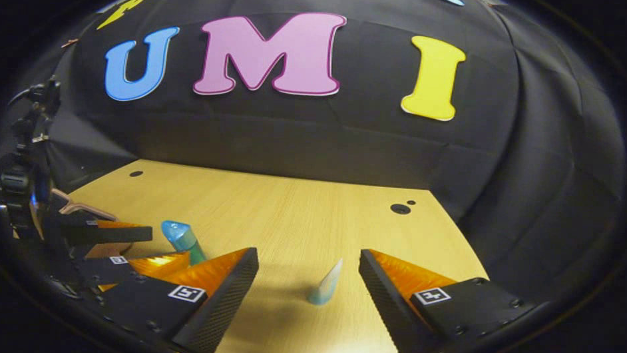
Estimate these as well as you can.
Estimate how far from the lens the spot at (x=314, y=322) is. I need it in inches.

Seen from the camera, the spot at (x=314, y=322) lies at a depth of 7.6 in.

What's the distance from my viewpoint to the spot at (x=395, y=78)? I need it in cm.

The camera is separated from the spot at (x=395, y=78) by 41.1 cm.

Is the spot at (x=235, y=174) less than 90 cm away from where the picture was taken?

Yes.

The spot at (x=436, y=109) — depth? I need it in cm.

The depth of the spot at (x=436, y=109) is 44.3 cm.

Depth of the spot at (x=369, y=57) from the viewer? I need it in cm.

The spot at (x=369, y=57) sits 38.6 cm from the camera.

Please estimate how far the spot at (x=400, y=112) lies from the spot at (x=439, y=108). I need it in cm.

The vector from the spot at (x=400, y=112) to the spot at (x=439, y=108) has a length of 12.8 cm.

